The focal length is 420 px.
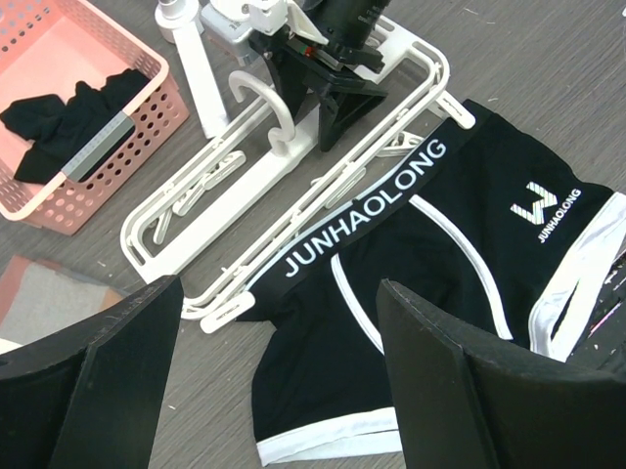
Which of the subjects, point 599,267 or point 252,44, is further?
point 599,267

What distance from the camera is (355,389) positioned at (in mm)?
358

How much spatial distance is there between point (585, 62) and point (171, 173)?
0.433 metres

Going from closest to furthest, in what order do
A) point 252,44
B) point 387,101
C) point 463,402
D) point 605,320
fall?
point 463,402 < point 252,44 < point 605,320 < point 387,101

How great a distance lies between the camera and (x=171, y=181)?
40.9cm

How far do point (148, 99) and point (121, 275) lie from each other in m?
0.178

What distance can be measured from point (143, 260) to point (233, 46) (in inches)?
9.85

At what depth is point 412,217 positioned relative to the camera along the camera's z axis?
1.295 ft

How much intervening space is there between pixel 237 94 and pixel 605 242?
332 mm

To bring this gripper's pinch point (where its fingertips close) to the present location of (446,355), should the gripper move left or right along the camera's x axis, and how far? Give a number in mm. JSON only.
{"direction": "right", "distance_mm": 40}

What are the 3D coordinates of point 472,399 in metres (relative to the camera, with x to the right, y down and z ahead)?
(0.028, 0.029, 0.076)

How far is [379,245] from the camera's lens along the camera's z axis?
1.287 ft

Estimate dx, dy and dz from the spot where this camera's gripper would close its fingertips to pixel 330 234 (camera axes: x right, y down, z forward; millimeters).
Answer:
(28, -19, 237)

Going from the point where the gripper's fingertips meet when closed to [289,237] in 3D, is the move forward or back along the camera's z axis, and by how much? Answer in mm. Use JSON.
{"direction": "forward", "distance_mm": 231}

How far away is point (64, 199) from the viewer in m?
0.392

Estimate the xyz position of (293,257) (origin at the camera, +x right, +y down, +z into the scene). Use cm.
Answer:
(-1.7, 2.0, 37.1)

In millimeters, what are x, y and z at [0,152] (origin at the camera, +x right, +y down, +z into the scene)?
(-379, -99, 484)

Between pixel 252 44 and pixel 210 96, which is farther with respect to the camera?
pixel 210 96

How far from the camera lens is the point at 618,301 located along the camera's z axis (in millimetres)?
361

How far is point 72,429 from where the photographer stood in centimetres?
7.0

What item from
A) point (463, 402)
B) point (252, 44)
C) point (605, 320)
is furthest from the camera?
point (605, 320)

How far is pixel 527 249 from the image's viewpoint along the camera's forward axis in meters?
0.377

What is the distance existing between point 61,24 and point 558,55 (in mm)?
594

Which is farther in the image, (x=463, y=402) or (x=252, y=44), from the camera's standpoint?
(x=252, y=44)

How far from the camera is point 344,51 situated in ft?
0.983

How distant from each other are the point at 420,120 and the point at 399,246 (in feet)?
0.449

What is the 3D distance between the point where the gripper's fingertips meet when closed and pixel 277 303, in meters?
0.218
